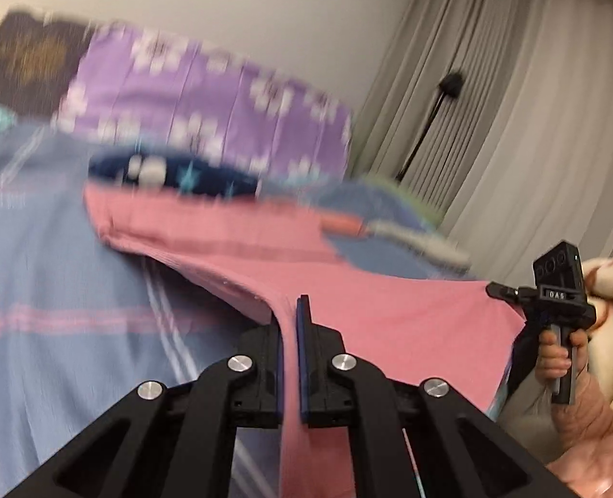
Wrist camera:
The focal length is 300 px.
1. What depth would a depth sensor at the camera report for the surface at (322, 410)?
About 6.9 centimetres.
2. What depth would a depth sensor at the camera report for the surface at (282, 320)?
About 10.5 centimetres.
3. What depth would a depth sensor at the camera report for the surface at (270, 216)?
About 59.6 centimetres.
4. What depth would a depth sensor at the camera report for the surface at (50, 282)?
About 22.3 centimetres.
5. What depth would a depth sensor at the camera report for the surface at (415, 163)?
About 158.2 centimetres.
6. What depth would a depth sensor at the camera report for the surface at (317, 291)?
About 21.4 centimetres.
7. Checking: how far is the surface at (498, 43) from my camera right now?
About 108.2 centimetres.
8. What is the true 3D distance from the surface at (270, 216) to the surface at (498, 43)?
About 163.7 centimetres.
